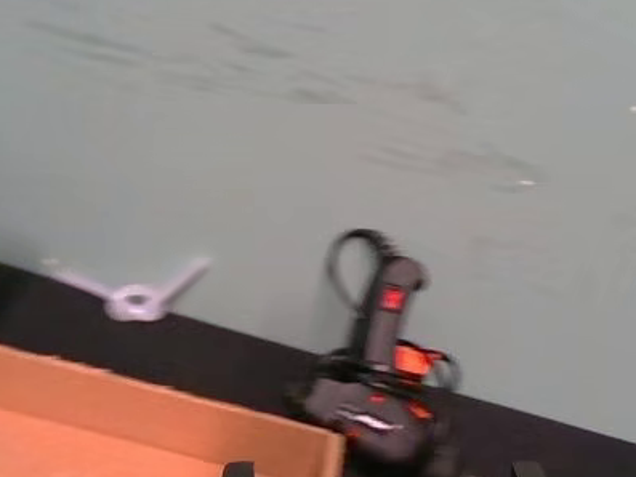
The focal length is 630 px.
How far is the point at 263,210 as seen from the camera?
14.24 inches

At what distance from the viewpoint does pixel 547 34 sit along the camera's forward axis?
296 millimetres

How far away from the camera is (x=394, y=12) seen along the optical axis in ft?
0.994

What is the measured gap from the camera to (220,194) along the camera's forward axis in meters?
0.363

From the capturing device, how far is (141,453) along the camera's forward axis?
310mm

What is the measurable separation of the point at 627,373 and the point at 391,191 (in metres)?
0.189

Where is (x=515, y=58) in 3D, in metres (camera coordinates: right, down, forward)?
(0.094, -0.086, 0.303)

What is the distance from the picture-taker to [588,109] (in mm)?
308

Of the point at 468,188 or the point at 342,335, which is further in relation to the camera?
the point at 342,335

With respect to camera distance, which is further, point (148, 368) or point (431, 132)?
point (148, 368)

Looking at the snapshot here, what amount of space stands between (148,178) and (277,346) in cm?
12.9

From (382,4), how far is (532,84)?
82mm

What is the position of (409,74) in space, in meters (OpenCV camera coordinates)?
(0.045, -0.080, 0.314)

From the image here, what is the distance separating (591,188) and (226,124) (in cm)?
19.5

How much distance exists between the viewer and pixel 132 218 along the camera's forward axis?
38.2 cm

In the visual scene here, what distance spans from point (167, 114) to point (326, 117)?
8.5 cm

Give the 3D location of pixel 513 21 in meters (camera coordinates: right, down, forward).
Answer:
(0.091, -0.101, 0.296)

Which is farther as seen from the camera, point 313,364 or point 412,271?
point 313,364

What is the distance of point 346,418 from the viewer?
31.5cm

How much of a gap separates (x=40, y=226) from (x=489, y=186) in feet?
0.883

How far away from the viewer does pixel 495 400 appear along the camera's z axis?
15.63 inches
